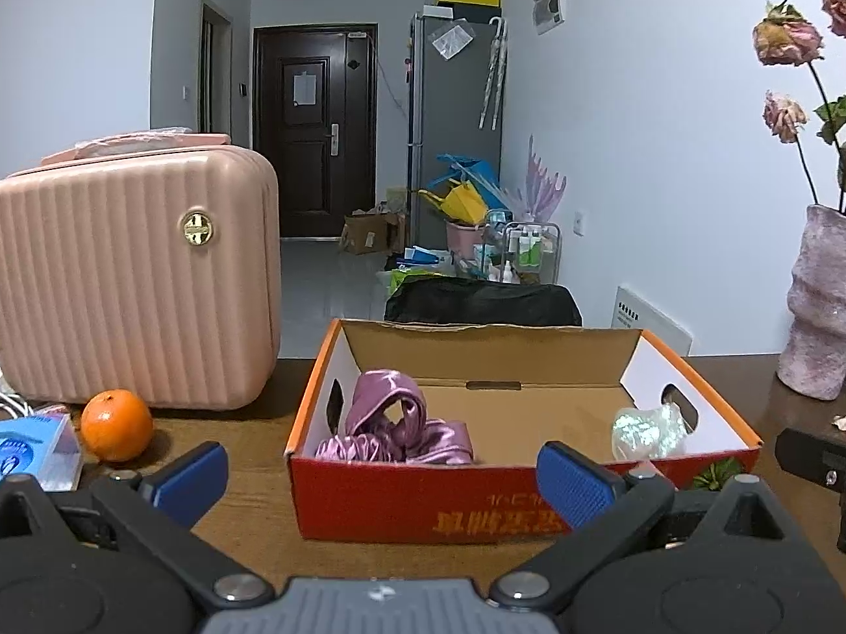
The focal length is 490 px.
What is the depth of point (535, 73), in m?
2.082
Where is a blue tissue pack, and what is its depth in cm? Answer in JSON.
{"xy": [41, 447], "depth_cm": 27.3}
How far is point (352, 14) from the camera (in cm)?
388.0
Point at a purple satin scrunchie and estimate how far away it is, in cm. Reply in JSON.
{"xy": [417, 438], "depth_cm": 31.9}
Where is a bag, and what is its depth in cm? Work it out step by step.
Position in the image: (438, 300)
Opposite edges: (389, 300), (575, 303)
Size in the image = sqrt((575 - 389)**2 + (303 - 300)**2) = 186 px
True size ~ 46.6 cm
Distance from the camera = focal length * true size / size in the image = 490 * 46.6 / 186 = 122.8 cm
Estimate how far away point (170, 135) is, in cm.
40.3
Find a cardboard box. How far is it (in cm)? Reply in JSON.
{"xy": [524, 389], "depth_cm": 49.0}
